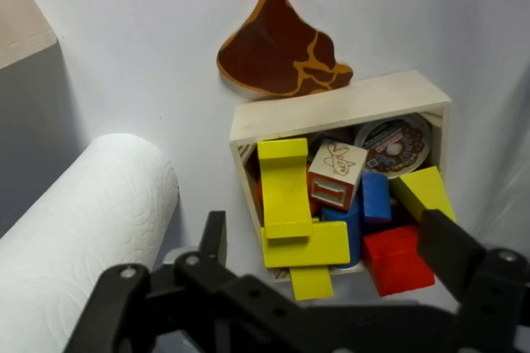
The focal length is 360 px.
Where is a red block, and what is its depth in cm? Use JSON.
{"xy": [401, 273], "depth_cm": 24.5}
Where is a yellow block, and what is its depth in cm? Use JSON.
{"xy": [418, 189], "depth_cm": 22.6}
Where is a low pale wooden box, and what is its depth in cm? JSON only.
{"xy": [394, 94], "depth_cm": 22.3}
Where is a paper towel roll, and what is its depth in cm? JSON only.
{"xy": [91, 227], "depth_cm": 20.5}
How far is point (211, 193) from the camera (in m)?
0.32
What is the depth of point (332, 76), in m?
0.25
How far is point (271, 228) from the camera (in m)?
0.23
